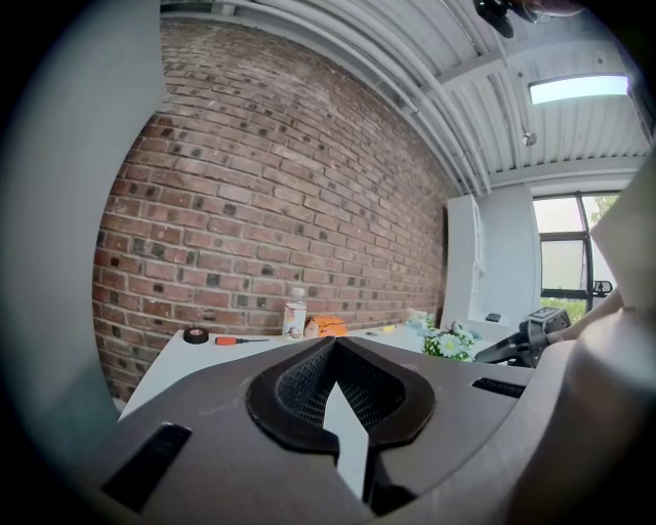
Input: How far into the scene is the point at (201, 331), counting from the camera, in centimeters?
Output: 36.0 cm
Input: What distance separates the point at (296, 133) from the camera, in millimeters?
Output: 571 mm
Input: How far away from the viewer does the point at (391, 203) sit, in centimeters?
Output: 90.5 cm
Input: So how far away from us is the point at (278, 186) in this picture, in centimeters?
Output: 54.5 cm
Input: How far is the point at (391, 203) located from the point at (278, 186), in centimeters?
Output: 68.5 cm
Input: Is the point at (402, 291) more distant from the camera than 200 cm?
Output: no
